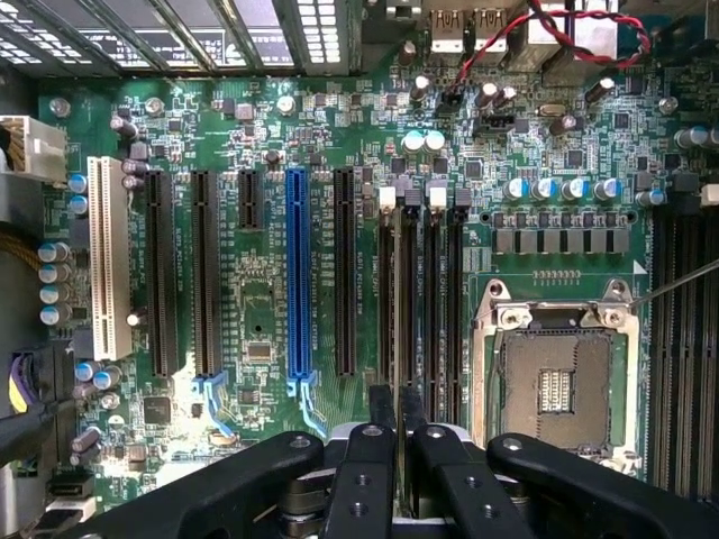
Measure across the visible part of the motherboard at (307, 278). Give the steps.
Real size ~ 26.3 cm
Opposite edges: (67, 293), (650, 258)
Size in the image = sqrt((650 - 67)**2 + (293 - 258)**2) = 584 px
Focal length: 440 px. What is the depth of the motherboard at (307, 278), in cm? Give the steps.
Distance = focal length * real size / size in the image = 440 * 26.3 / 584 = 19.8 cm
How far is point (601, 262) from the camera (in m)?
0.198
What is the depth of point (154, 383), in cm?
19.9
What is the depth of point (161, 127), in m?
0.193
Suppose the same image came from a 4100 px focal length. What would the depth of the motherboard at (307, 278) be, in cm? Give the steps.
Distance = focal length * real size / size in the image = 4100 * 26.3 / 584 = 184.6 cm
